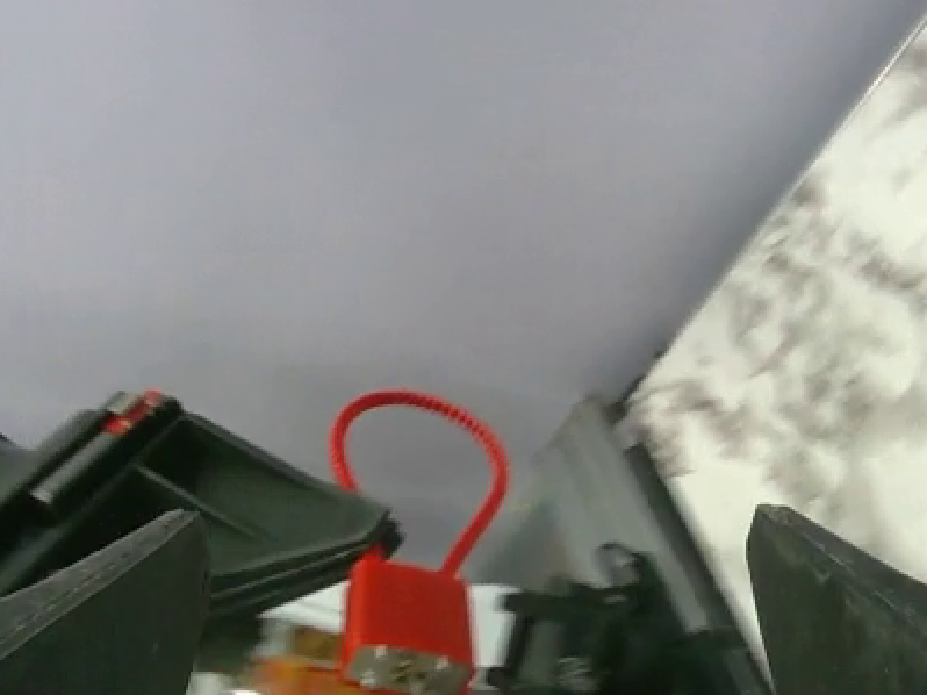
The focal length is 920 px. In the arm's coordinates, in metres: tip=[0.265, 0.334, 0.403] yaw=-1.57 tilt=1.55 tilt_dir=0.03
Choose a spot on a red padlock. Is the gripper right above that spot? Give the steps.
Red padlock: pixel (407, 612)
Spot straight below the gripper: right of the picture
Error right in the picture ≈ -0.082 m
Error up in the picture ≈ 0.026 m
Picture right, in the arm's axes = (cos(yaw), sin(yaw)) = (cos(-1.57), sin(-1.57)) = (0.001, -1.000)
Picture up, in the arm's axes = (-sin(yaw), cos(yaw)) = (1.000, 0.001)
Move = error right × picture right + error up × picture up = -0.082 × (0.001, -1.000) + 0.026 × (1.000, 0.001) = (0.026, 0.082) m
Goal = tip + move = (0.265, 0.334) + (0.026, 0.082) = (0.291, 0.416) m
Distance to move = √(0.026² + 0.082²) = 0.086 m
Lined up (within 0.02 m)? 0.086 ≥ 0.02, so no
